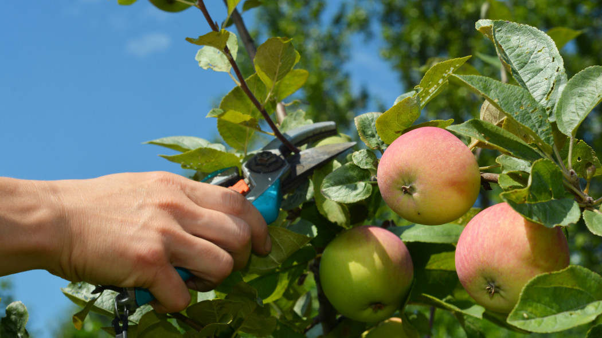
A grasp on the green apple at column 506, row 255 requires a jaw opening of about 6.4 cm.
